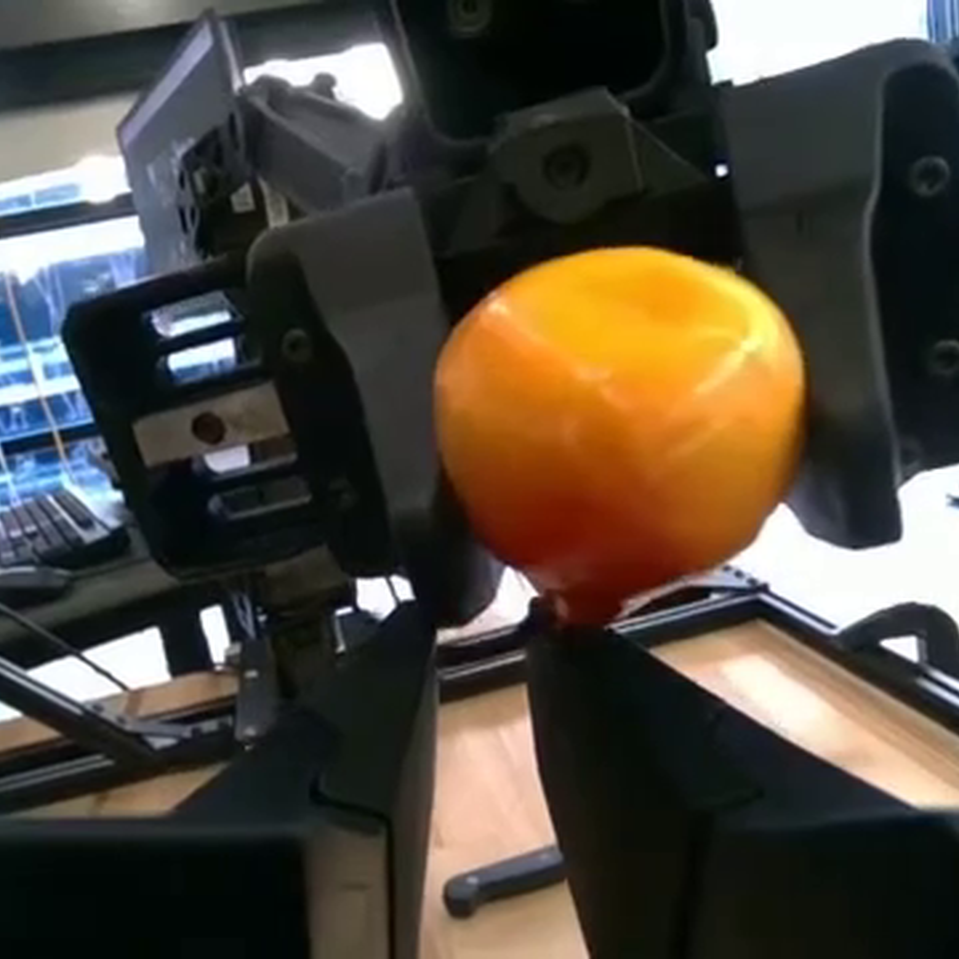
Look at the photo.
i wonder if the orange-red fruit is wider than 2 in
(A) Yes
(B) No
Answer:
(B) No
